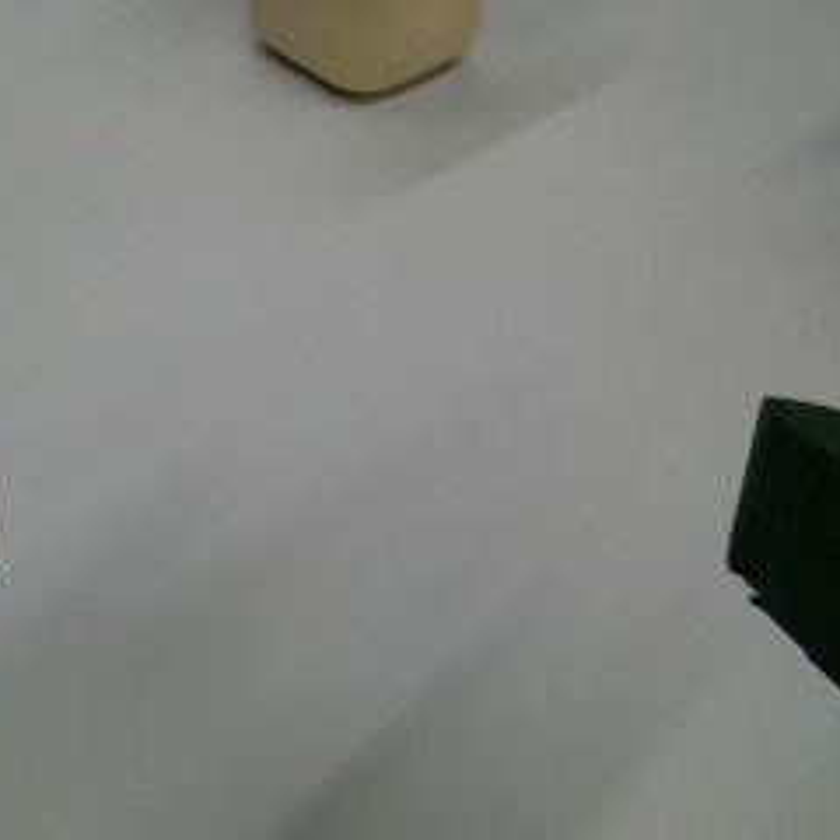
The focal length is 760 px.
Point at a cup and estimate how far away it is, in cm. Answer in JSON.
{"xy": [369, 40], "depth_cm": 29.1}
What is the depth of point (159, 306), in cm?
23.7
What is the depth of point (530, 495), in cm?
20.2
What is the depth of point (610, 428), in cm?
21.7
